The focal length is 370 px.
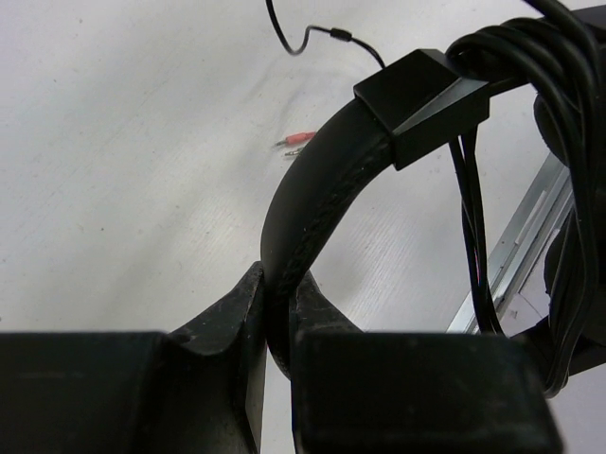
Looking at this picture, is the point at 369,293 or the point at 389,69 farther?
the point at 369,293

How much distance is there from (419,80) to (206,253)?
0.299 metres

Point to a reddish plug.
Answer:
[300,141]

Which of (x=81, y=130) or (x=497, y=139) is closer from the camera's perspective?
(x=81, y=130)

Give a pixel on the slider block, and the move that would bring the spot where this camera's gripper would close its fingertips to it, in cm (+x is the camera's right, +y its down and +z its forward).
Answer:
(421, 99), offset (3.5, -4.7, -6.4)

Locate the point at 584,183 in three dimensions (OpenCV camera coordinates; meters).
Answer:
(0.071, -0.011, 0.090)

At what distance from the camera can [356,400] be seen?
3.1 centimetres

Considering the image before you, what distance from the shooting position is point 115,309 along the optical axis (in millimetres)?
340

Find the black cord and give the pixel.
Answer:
(540,52)

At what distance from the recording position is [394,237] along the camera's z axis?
38.7 centimetres

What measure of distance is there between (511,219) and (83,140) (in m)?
0.454

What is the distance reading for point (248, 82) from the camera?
38.8 centimetres

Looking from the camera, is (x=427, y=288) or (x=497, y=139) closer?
(x=427, y=288)

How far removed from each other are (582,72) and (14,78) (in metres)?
0.446

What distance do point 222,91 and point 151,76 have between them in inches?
2.88

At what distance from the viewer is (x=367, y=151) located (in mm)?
87

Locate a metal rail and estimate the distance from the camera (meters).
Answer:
[530, 232], 0.409 meters

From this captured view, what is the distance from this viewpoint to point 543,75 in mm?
80

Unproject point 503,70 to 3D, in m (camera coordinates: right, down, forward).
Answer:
(0.047, -0.037, 0.084)

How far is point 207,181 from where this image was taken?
0.368 metres

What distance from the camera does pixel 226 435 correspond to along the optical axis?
6.1 cm

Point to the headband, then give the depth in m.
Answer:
(317, 189), 0.094 m
